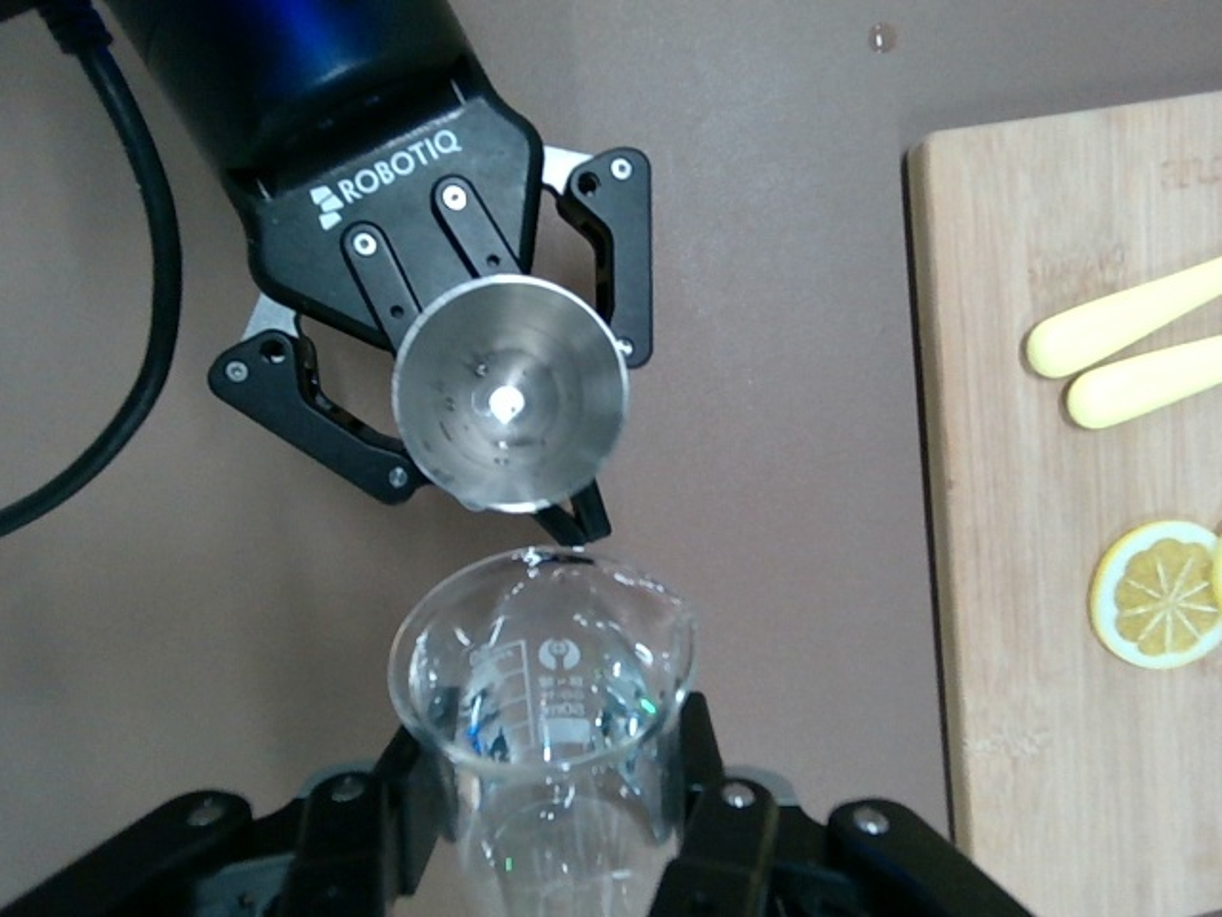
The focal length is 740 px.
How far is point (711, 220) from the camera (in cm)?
27.5
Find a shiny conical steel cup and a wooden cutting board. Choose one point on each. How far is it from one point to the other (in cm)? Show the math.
Shiny conical steel cup: at (510, 373), depth: about 14.3 cm
Wooden cutting board: at (1083, 753), depth: about 29.3 cm
Gap across the image: about 24.7 cm
Depth gap = 29.3 - 14.3 = 15.0 cm
Straight-line distance = sqrt(gap across the image^2 + depth gap^2) = sqrt(24.7^2 + 15.0^2) = 28.9 cm
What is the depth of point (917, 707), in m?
0.31
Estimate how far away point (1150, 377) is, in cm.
26.1
